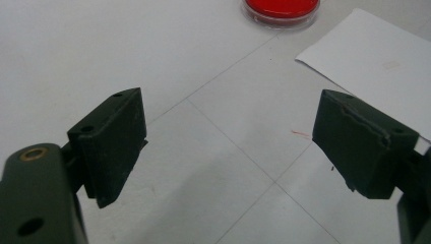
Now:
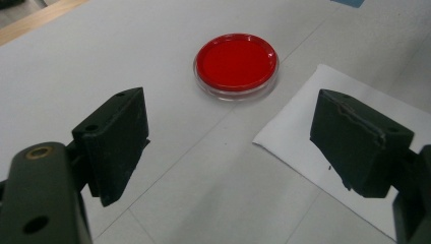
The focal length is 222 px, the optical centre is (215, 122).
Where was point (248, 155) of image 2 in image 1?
[291, 68]
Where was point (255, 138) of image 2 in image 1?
[297, 56]
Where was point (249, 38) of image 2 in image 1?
out of view
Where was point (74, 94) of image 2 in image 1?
[126, 12]
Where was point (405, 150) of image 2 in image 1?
on the gripper
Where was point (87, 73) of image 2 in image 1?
out of view
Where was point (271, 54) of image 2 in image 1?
out of view
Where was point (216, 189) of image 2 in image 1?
[264, 90]
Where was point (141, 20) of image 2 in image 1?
out of view
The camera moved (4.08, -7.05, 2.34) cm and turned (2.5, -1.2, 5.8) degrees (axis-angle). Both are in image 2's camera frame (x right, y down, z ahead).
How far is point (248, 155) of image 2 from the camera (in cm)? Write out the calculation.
Same point in image 1: (291, 68)
Lens distortion: small
Corrected for the turn = (291, 68) rotated by (-2.5, 1.2, -5.8) degrees = (290, 70)
Disparity in y = 70 − 155 = -85 px
Pixels from centre = 70 − 122 = -52 px
Depth = (focal length × move down − pixels from centre × move ahead) ÷ disparity = (222 × (-7.05) − (-52) × 2.34) ÷ (-85) = (-1565.1 − (-121.68)) ÷ (-85) = -1443.42 ÷ (-85) = 17.0 cm
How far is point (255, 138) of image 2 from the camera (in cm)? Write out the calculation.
Same point in image 1: (297, 56)
Lens distortion: small
Corrected for the turn = (297, 56) rotated by (-2.5, 1.2, -5.8) degrees = (295, 58)
Disparity in y = 58 − 138 = -80 px
Pixels from centre = 58 − 122 = -64 px
Depth = (focal length × move down − pixels from centre × move ahead) ÷ disparity = (222 × (-7.05) − (-64) × 2.34) ÷ (-80) = (-1565.1 − (-149.76)) ÷ (-80) = -1415.34 ÷ (-80) = 17.7 cm
